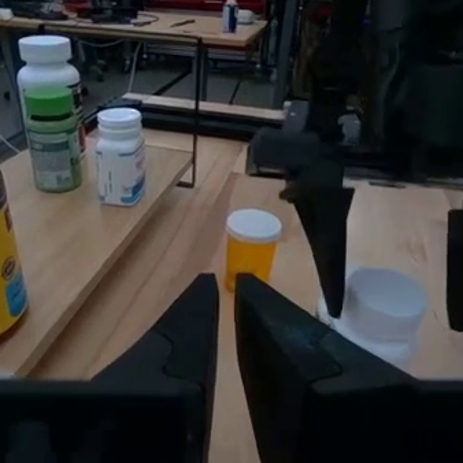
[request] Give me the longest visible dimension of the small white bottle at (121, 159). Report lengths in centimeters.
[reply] 8.9cm
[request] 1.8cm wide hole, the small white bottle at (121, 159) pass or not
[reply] No
